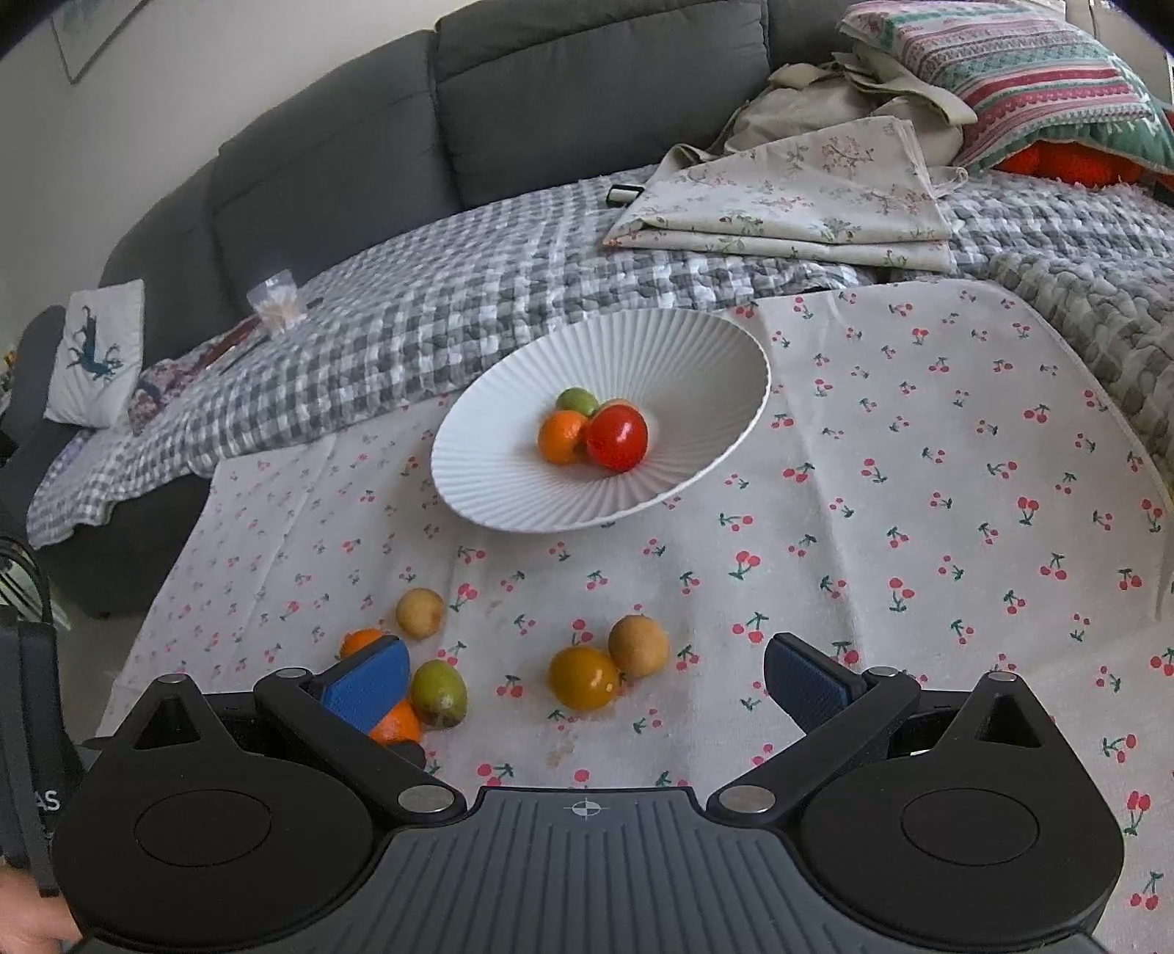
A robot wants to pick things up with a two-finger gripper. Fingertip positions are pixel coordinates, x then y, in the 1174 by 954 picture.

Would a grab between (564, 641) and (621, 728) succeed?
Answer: Yes

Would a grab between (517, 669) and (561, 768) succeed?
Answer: No

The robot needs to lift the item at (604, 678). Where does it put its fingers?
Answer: [[547, 713], [677, 622]]

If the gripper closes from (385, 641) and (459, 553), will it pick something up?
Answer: No

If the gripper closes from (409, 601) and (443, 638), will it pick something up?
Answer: Yes

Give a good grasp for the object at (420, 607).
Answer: [[376, 658], [473, 575]]

